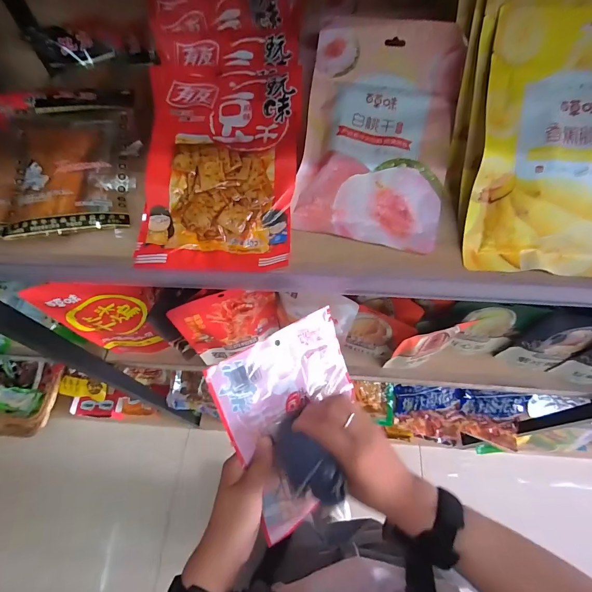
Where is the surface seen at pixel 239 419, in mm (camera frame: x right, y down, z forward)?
(-59, 127, 344)

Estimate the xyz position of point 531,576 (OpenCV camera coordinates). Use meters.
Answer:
(0.200, 0.239, 0.284)

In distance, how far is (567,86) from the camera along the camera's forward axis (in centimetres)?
31.4

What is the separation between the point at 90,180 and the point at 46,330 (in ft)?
0.923

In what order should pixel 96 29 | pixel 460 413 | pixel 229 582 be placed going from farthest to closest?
pixel 460 413, pixel 96 29, pixel 229 582

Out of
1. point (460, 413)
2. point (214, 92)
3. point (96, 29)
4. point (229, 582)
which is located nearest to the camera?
point (229, 582)

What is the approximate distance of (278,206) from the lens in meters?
0.364

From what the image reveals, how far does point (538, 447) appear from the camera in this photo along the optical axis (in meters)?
1.069

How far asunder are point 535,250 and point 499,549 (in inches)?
11.18

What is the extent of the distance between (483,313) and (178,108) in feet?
1.715

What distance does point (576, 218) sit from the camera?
1.059 feet

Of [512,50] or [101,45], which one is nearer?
[512,50]

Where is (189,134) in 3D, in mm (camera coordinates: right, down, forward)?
(-120, -183, 379)

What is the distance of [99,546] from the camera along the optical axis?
119.2 centimetres

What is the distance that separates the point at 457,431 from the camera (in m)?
0.872

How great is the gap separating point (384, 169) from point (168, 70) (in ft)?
0.921

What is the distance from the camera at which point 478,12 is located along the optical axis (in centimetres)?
31.5

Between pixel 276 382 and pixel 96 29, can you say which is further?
pixel 96 29

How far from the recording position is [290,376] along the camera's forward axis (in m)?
0.373

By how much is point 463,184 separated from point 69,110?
0.480m

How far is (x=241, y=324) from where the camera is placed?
0.551 m

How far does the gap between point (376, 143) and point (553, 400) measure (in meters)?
0.896

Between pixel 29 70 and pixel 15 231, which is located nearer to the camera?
pixel 15 231
